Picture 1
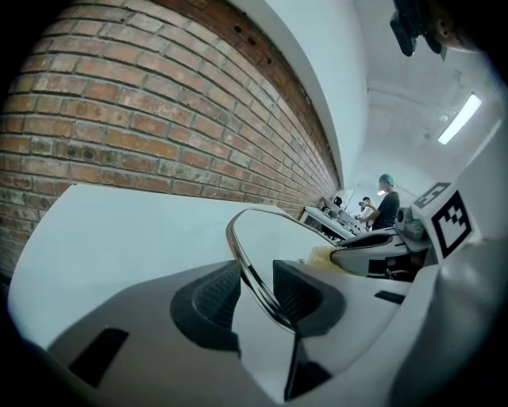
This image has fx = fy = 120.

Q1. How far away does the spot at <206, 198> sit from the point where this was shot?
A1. 0.371 m

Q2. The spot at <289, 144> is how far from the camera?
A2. 0.683 m

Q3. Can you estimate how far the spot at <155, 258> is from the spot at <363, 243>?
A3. 0.313 m

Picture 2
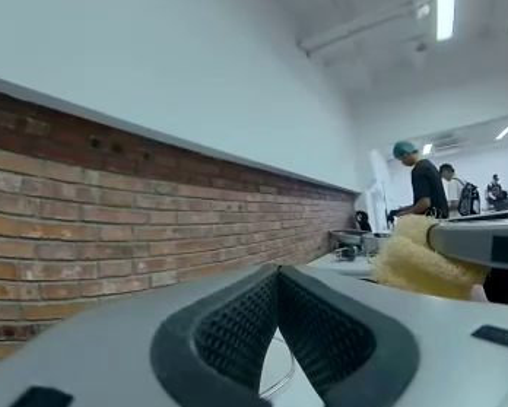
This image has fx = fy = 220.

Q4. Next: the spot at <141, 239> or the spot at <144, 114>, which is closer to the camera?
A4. The spot at <144, 114>

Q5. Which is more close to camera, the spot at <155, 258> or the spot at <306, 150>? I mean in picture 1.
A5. The spot at <155, 258>

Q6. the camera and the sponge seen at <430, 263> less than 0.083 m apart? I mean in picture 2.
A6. No

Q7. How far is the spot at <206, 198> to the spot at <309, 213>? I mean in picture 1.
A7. 1.289 m

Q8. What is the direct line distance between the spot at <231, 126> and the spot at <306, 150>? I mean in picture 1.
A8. 0.657 m

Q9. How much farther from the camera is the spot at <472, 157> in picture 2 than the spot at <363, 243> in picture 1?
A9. 3.015 m

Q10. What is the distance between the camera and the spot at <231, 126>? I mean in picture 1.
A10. 0.413 m

